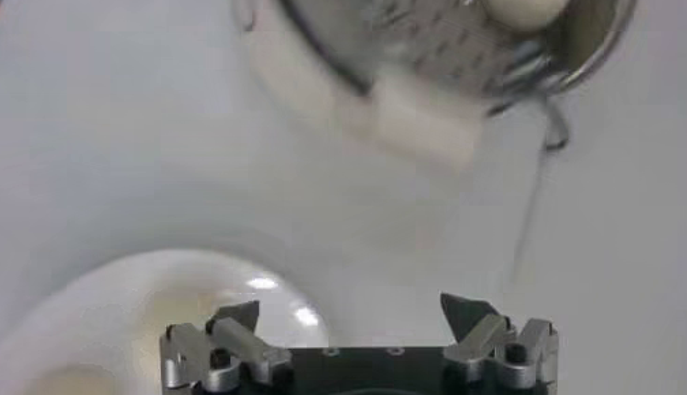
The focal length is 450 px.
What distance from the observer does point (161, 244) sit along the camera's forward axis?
0.405 meters

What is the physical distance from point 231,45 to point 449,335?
39.3cm

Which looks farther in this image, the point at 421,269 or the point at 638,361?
the point at 638,361

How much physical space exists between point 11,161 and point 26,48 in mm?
97

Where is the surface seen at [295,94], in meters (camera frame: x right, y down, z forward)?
(-0.042, -0.089, 0.388)

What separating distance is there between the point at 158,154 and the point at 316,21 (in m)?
0.200

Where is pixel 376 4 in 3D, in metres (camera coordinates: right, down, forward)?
(0.025, -0.145, 0.339)

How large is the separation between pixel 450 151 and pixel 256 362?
19.7 cm

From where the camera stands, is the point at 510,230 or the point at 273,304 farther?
the point at 510,230

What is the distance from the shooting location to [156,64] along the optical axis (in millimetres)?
411

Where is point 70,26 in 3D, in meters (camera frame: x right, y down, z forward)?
(-0.240, -0.150, 0.386)

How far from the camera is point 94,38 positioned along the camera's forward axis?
39.3cm

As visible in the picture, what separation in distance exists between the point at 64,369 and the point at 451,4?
43.7 cm

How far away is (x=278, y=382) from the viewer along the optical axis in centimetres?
15.1

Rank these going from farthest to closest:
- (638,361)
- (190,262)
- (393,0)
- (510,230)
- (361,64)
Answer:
(638,361), (510,230), (190,262), (393,0), (361,64)

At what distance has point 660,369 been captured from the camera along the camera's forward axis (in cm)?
64.3

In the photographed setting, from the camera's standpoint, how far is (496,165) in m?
0.557

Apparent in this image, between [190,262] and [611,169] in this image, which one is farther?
[611,169]

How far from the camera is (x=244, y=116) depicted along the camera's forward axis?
0.441m

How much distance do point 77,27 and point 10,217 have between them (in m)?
0.173

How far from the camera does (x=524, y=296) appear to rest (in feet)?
1.824

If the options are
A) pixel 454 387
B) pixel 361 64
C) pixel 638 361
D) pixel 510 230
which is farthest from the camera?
pixel 638 361

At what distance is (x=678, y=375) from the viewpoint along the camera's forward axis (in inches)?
25.83
